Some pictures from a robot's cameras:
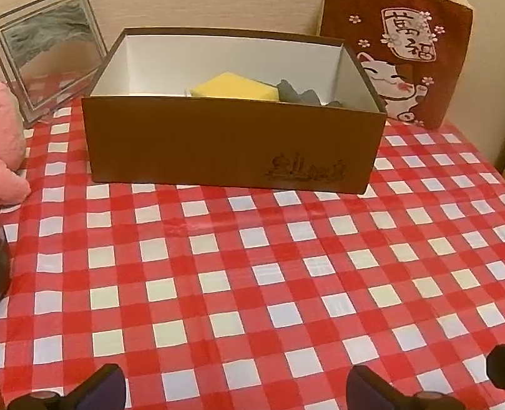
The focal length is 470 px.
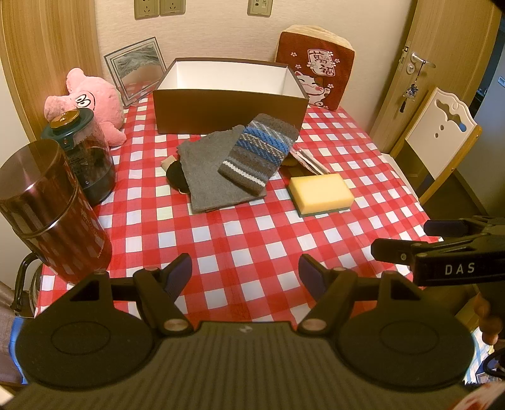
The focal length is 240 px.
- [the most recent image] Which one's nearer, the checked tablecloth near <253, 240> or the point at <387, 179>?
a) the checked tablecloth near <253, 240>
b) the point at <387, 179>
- a) the checked tablecloth near <253, 240>
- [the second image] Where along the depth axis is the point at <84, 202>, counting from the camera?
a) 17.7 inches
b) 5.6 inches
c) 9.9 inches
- c) 9.9 inches
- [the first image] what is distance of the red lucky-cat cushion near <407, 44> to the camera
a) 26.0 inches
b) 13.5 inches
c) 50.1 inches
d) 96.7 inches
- a) 26.0 inches
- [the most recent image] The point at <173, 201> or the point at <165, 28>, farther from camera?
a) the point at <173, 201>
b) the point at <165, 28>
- b) the point at <165, 28>
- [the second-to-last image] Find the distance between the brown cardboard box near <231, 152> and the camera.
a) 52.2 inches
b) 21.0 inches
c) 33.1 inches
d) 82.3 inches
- b) 21.0 inches
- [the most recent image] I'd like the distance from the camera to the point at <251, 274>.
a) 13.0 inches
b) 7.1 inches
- a) 13.0 inches
